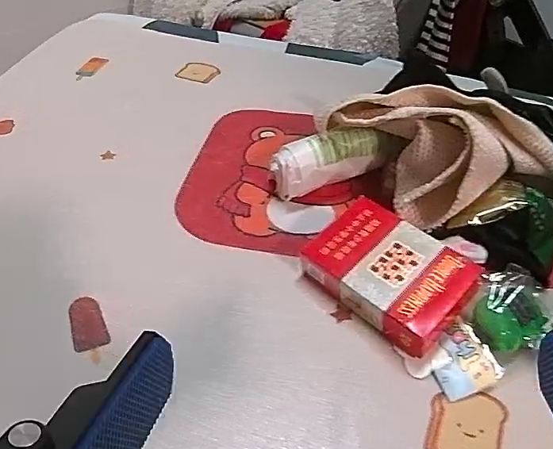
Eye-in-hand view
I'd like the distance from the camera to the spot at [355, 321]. Around 26.4 cm.
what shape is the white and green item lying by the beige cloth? roughly a cylinder
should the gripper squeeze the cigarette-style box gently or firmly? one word Gently
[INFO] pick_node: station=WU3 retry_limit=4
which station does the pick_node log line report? The log line reports station WU3.
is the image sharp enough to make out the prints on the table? Yes, it's a bit soft and grainy, but the table prints are easy to make out.
